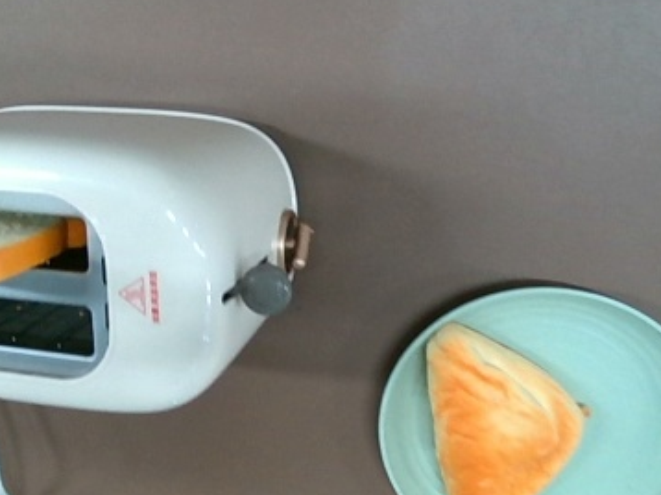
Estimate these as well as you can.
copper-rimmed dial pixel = column 296, row 244
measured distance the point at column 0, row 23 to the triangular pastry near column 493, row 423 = 40 cm.
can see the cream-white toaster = Yes.
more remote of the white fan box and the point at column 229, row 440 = White fan box not found.
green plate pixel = column 658, row 451
